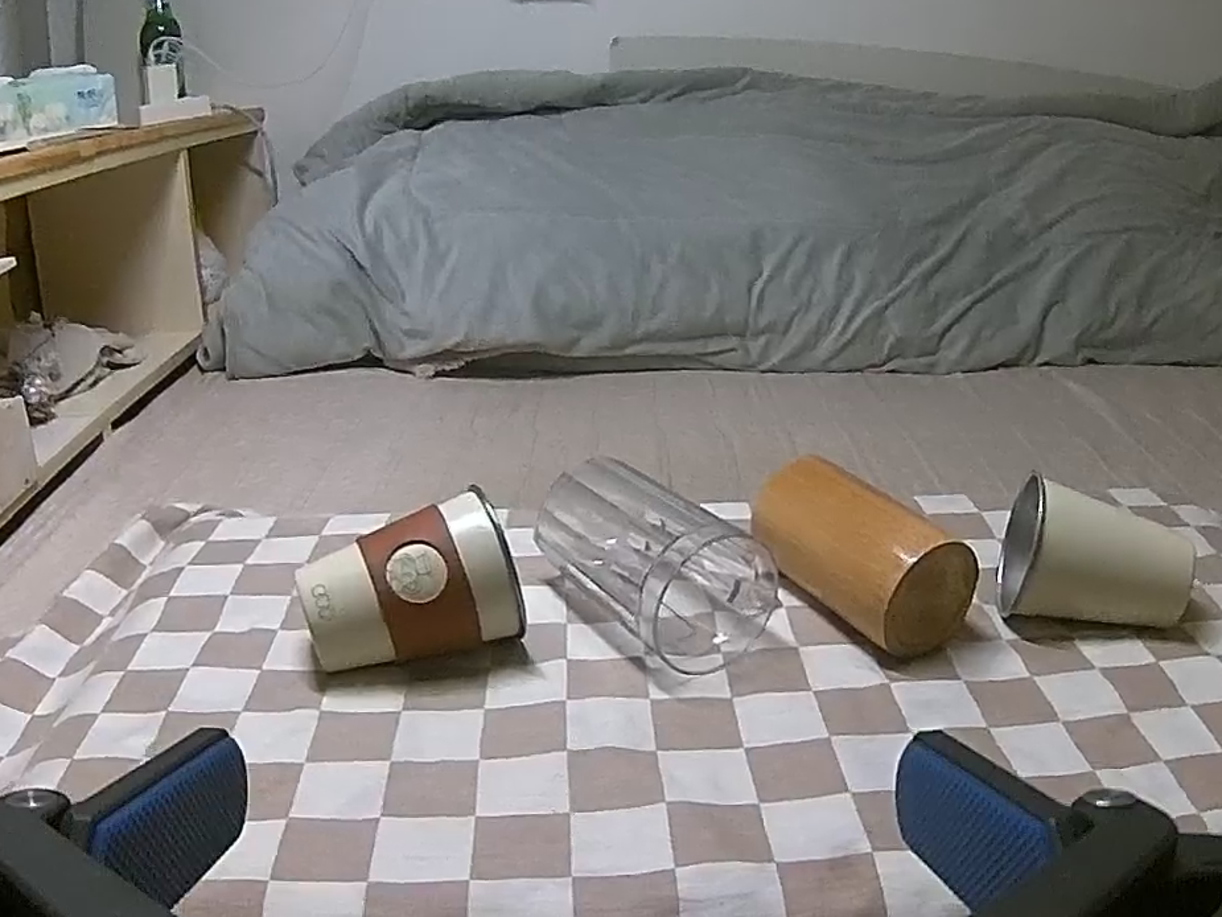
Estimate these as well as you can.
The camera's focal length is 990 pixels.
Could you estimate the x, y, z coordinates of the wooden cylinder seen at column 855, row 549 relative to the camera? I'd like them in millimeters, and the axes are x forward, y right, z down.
[491, 145, 22]

